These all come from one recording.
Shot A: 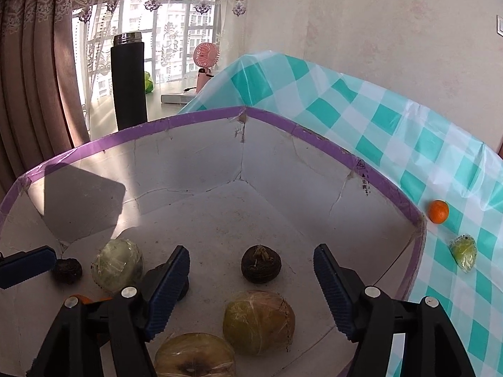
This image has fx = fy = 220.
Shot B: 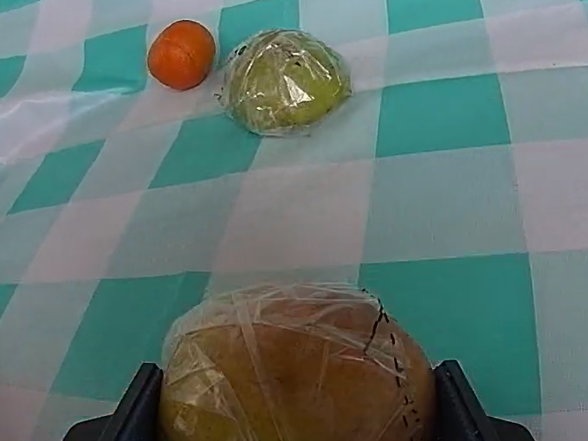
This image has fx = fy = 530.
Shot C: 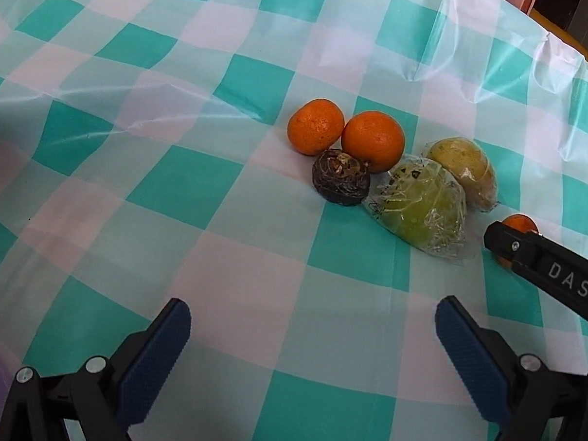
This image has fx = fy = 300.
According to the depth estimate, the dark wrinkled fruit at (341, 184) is 18 centimeters from the camera.
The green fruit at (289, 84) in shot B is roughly 6 centimeters across.
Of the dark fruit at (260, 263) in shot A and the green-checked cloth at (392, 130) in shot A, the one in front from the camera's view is the dark fruit.
